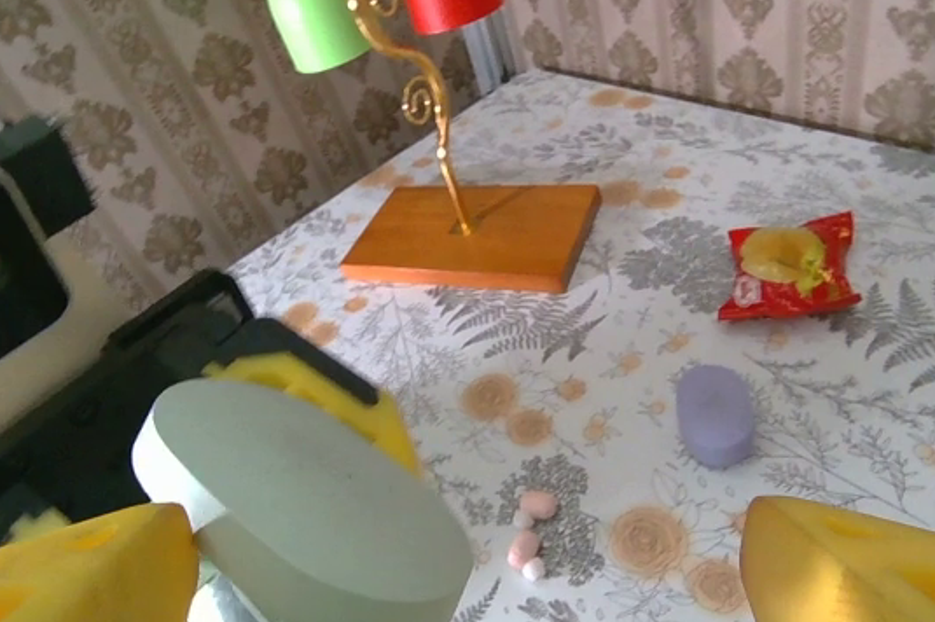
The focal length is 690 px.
**I'm wondering whether the lilac pebble case is less wide than 0.06 meters.
1: Yes 2: No**
1: Yes

**real length of the lilac pebble case?
1: 0.06 meters 2: 0.10 meters 3: 0.04 meters**
1: 0.06 meters

**distance from camera to the lilac pebble case?
1: 0.38 meters 2: 0.65 meters 3: 0.23 meters**
1: 0.38 meters

**Tell me how far into the scene the red snack packet sits, measured from the camera.
1: 0.26 meters 2: 0.80 meters 3: 0.45 meters 4: 1.43 meters**
3: 0.45 meters

